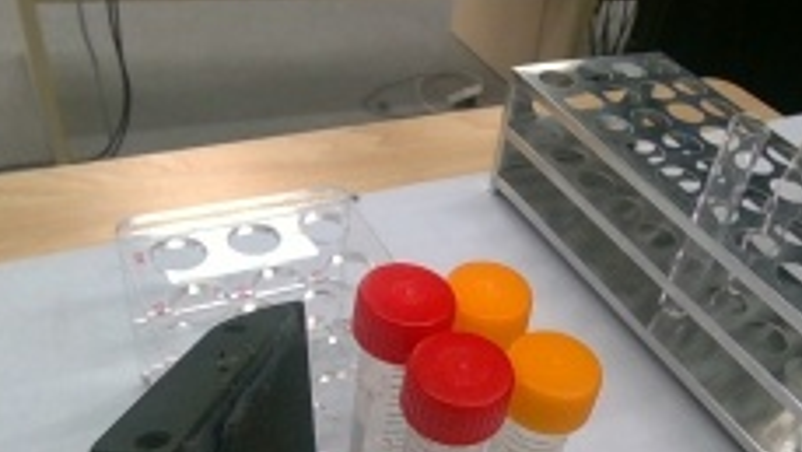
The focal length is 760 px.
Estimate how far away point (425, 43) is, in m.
2.277
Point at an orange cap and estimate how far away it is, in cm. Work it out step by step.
Location: (558, 366)
Opposite edges: (555, 334), (555, 432)
Apparent span = 432 - 334 = 98 px
Physical span ≈ 2.1 cm
Depth = focal length * physical span / apparent span = 760 * 2.1 / 98 = 16.3 cm
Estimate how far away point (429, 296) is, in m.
0.157
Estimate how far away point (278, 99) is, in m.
1.871
